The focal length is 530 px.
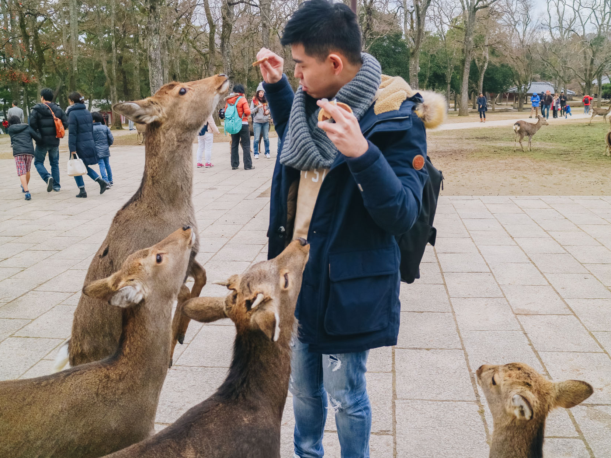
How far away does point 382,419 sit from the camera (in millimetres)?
3686

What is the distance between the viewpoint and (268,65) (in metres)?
2.81

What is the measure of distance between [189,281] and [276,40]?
3901 cm

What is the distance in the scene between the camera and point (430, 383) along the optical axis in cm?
413

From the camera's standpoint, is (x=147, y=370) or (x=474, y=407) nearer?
(x=147, y=370)

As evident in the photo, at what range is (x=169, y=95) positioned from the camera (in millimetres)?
3999

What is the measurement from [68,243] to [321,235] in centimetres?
713

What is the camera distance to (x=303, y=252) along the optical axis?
250 centimetres

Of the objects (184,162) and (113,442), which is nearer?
(113,442)

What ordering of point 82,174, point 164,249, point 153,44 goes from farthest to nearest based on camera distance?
1. point 153,44
2. point 82,174
3. point 164,249

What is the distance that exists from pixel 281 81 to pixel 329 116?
900mm

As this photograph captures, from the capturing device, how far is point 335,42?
2.27m

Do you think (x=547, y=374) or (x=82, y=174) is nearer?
(x=547, y=374)

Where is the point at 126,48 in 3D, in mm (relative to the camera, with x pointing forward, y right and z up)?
(46788, -15607, 15809)

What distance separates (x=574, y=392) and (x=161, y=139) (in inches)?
121

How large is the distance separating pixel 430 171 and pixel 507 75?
191 feet

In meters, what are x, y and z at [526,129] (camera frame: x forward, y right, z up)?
(19.80, 8.29, 3.71)

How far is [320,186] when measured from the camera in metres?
2.37

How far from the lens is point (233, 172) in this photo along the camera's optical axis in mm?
15190

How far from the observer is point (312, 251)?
2.45m

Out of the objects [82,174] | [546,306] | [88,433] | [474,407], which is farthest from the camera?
[82,174]

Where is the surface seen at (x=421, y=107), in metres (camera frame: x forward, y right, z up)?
(2.41, 0.53, 0.55)

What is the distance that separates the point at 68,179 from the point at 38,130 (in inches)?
99.5
